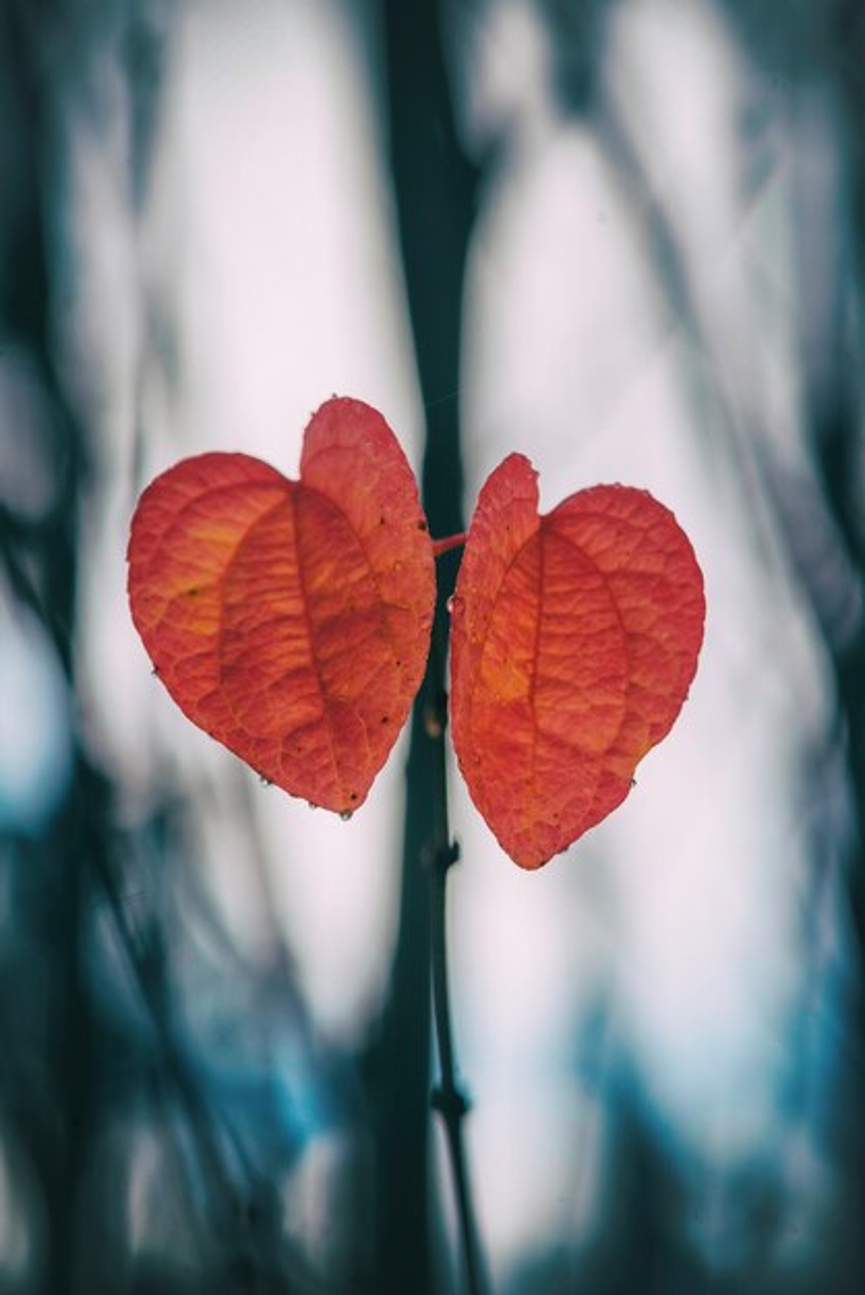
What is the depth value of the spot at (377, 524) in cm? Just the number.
26.5
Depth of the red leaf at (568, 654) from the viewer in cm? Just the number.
27.4
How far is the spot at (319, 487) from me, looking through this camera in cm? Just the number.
26.5
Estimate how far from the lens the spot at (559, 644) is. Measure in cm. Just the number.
27.3
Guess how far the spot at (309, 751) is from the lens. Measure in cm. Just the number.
27.4
